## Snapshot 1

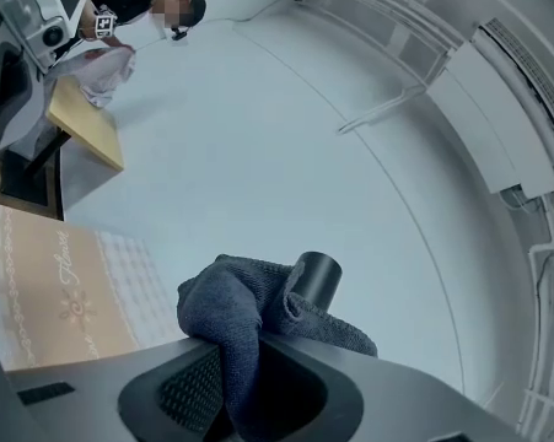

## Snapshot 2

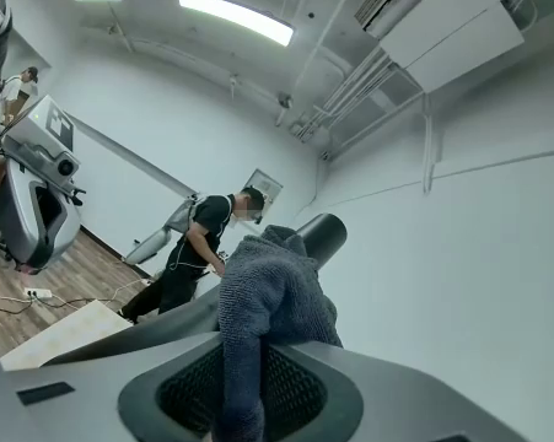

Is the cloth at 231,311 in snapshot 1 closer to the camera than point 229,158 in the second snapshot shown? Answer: Yes
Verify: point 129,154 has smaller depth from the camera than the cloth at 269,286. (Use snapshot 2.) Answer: No
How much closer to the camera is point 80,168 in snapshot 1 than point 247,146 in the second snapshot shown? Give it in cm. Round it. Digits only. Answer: 177
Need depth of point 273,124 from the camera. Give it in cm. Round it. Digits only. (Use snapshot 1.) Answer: 113
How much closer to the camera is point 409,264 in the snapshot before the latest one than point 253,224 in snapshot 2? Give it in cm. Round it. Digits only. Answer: 171
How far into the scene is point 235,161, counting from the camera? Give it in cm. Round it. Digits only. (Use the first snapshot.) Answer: 103
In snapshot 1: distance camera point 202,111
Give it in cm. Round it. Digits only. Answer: 112
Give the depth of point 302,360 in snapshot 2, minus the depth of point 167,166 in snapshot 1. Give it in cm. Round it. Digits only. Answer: -92
